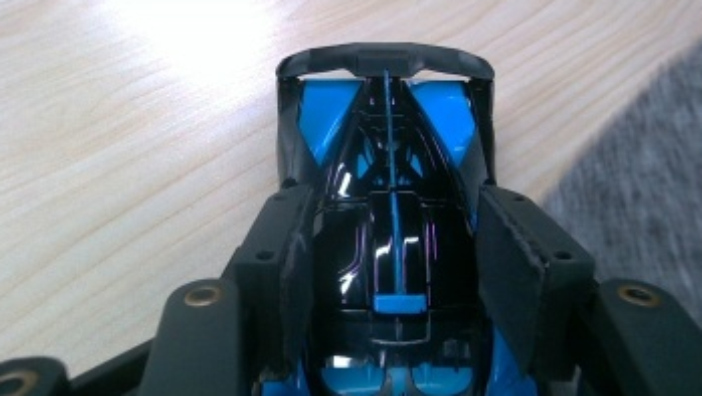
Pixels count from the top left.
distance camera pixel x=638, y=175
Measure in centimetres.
Looks like 15.9 cm.

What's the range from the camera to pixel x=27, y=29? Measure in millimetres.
Roughly 193 mm.

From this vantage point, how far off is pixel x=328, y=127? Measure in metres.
0.119 m from the camera.

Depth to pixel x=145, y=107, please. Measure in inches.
About 6.7 in from the camera.

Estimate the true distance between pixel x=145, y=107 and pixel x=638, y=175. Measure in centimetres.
About 18.8 cm, straight-line.

